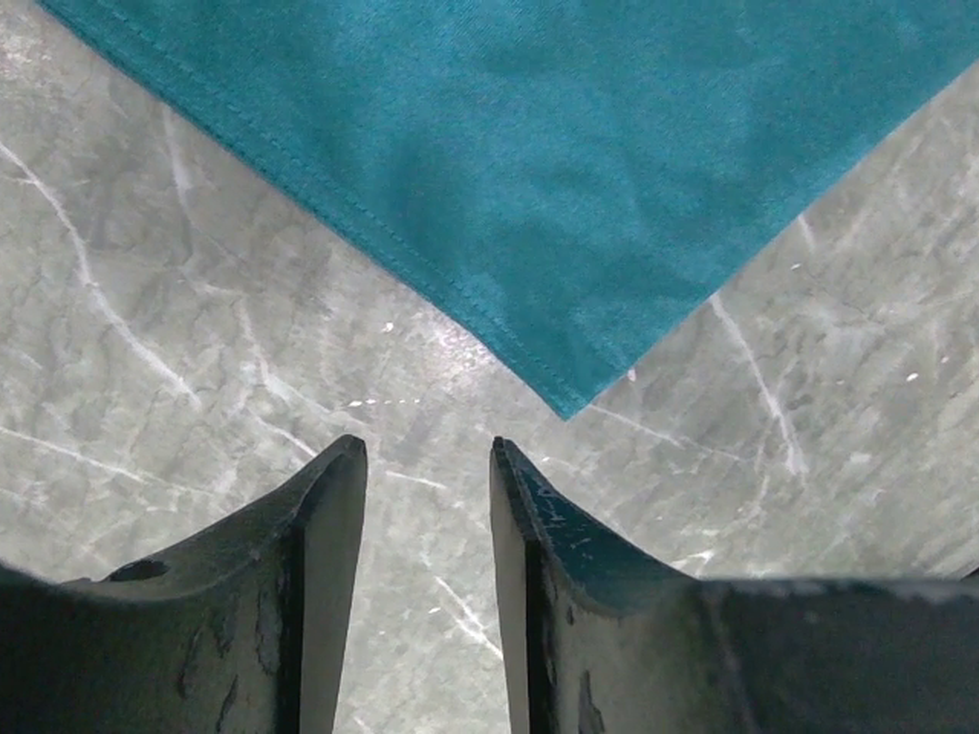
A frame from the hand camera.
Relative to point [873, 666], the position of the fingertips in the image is higher.
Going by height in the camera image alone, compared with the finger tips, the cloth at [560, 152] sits higher.
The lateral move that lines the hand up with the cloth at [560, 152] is 3 cm right.
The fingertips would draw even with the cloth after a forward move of 6 cm.
